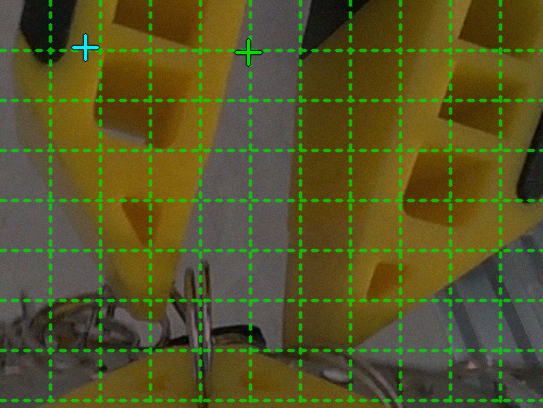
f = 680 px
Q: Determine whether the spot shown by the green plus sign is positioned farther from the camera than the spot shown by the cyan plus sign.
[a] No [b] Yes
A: b
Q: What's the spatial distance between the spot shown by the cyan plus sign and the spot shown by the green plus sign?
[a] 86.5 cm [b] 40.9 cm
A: b
